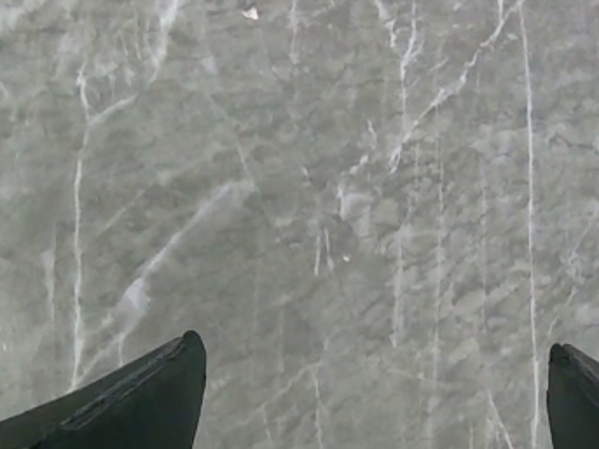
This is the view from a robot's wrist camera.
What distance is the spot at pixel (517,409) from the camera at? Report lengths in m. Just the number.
0.420
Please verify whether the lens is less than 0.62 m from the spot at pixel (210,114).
Yes
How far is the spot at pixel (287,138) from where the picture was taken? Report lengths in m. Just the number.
0.416
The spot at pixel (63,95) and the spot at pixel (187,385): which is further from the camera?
spot at pixel (63,95)
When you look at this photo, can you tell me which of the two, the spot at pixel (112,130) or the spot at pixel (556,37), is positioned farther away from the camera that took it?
spot at pixel (556,37)
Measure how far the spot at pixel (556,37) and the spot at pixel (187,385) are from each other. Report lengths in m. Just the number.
0.478
